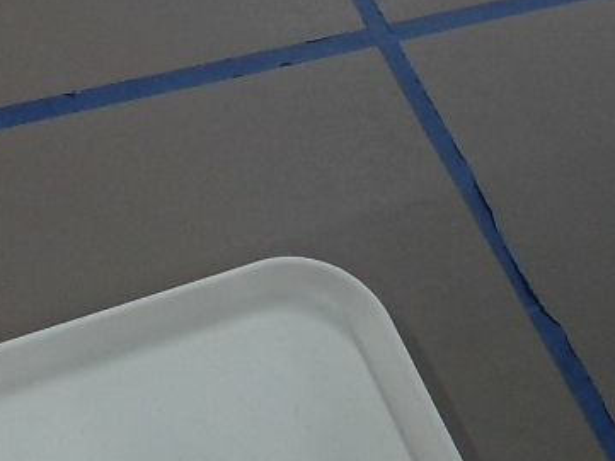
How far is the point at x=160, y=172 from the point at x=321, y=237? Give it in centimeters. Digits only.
6.4
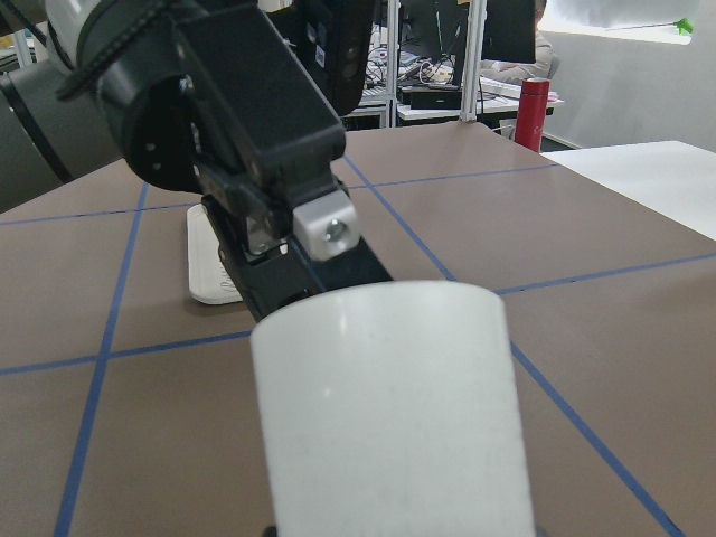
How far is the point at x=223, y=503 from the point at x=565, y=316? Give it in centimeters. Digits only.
39.7
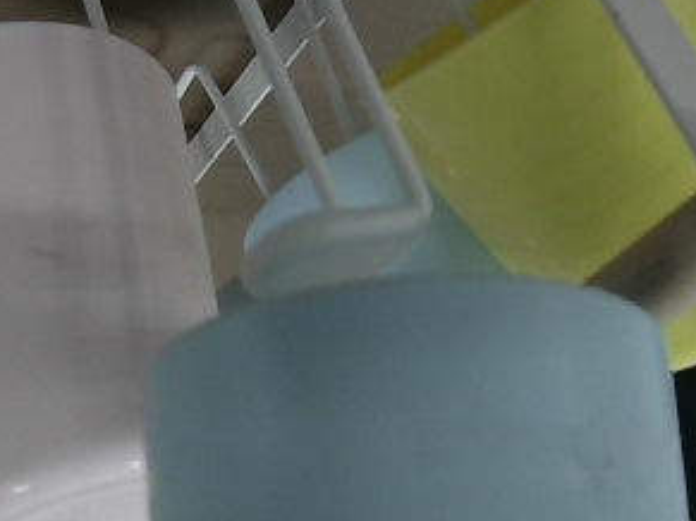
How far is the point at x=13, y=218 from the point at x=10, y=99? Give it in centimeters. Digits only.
2.2
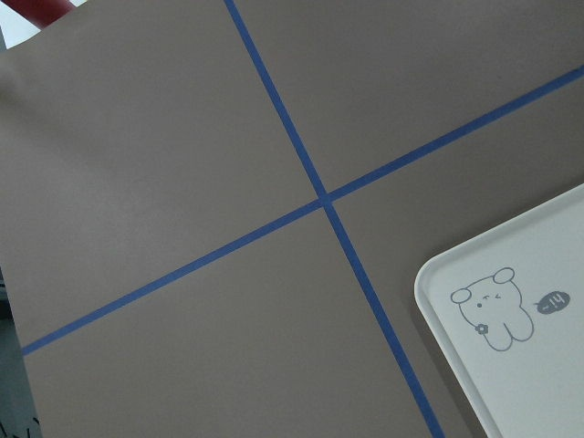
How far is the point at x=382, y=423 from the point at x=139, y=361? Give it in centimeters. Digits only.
25.8
